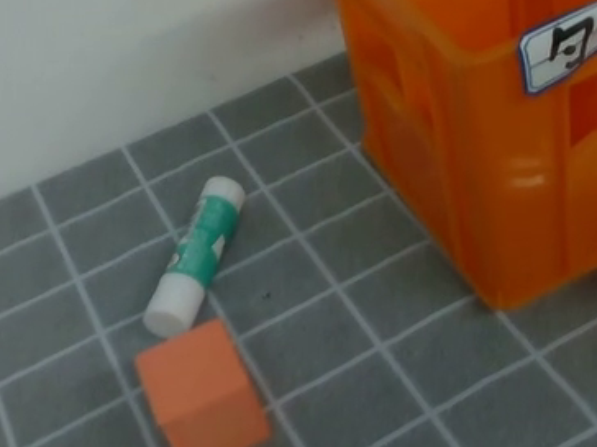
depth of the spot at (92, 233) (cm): 49.9
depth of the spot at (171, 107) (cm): 55.3
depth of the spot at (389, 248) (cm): 44.5
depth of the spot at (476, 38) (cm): 39.6
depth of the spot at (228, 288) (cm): 45.0
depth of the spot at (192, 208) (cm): 49.6
